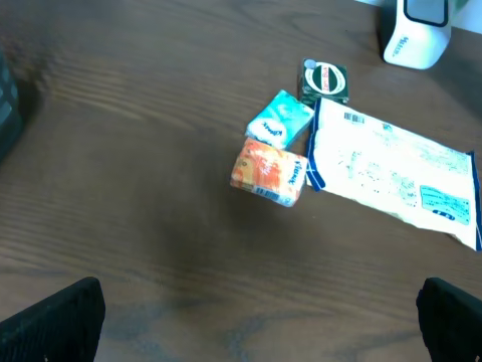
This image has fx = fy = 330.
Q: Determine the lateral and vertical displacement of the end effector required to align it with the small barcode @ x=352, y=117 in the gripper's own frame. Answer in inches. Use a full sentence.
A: The sideways and vertical offset from the gripper's axis to the small barcode @ x=352, y=117 is 4.4 inches to the right and 1.2 inches down.
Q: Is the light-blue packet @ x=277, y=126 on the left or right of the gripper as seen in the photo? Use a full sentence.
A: In the photo, the light-blue packet @ x=277, y=126 is found to the right of the gripper.
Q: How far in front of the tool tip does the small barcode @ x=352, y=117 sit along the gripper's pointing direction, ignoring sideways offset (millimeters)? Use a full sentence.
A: Depth-wise, along the approach, the small barcode @ x=352, y=117 lies in front of the fingers by 308 millimeters.
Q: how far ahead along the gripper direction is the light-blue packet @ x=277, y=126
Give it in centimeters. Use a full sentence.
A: Looking down the gripper's axis, the fingertips are behind the light-blue packet @ x=277, y=126 by 28.9 centimeters.
